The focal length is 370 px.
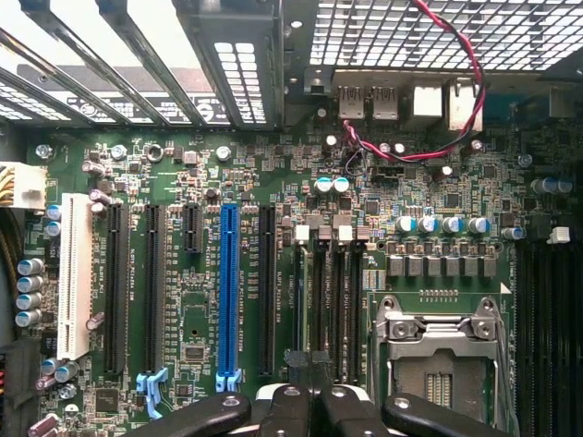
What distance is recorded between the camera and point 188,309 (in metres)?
0.201

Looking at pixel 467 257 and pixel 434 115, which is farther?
pixel 467 257

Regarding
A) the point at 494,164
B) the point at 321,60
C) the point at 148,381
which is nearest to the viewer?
the point at 321,60

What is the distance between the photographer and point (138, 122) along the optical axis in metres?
0.200

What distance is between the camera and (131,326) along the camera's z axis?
19.9 cm

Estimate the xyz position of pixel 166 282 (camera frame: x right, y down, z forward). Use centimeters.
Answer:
(-6.9, 3.5, 20.1)

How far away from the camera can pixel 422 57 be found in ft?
0.526

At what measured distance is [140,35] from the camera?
108 millimetres

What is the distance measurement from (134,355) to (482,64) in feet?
0.755

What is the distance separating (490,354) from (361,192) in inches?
4.41

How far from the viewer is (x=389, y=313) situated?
201 millimetres

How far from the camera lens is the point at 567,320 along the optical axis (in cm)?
20.3

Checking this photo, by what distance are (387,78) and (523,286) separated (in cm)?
13.8

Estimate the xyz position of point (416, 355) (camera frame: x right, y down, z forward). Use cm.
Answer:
(6.7, 7.3, 19.3)

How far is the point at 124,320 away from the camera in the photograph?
0.644ft

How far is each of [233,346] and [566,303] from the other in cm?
18.7

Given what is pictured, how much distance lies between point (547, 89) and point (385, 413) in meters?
0.185

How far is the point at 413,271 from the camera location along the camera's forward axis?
198 mm

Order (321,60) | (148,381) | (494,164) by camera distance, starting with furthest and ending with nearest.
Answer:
(494,164) → (148,381) → (321,60)

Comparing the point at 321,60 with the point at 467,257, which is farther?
the point at 467,257

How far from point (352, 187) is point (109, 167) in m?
0.137

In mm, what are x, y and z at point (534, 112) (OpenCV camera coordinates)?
(132, -58, 196)
